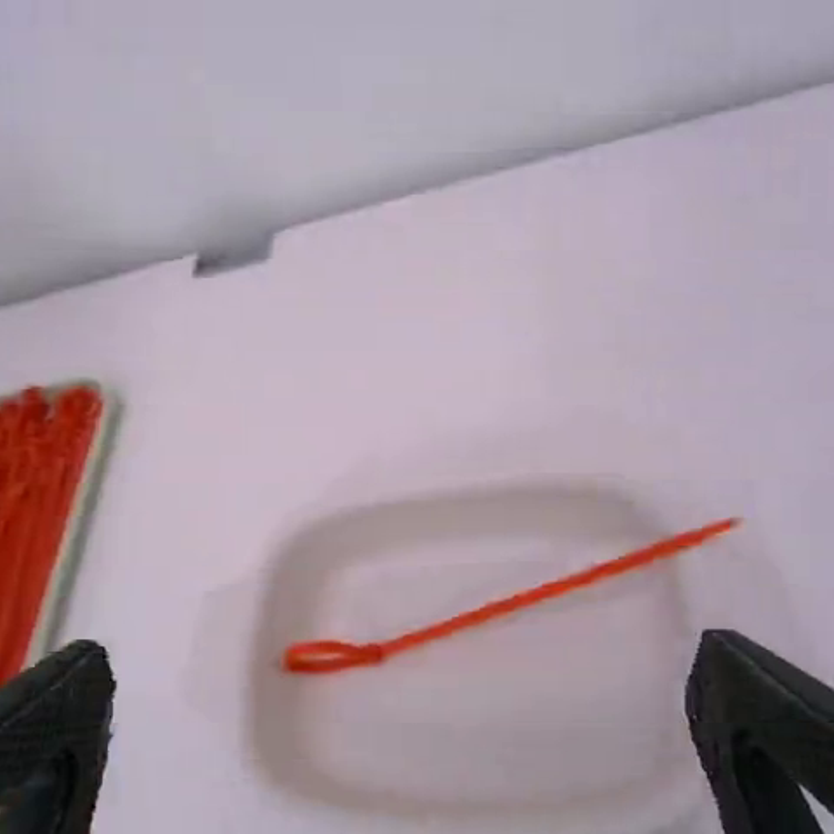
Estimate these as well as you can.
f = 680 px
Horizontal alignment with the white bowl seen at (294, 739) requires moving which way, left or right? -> Left.
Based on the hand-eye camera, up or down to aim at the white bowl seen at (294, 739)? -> Down.
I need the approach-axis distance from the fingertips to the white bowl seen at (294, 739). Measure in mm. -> 136 mm.
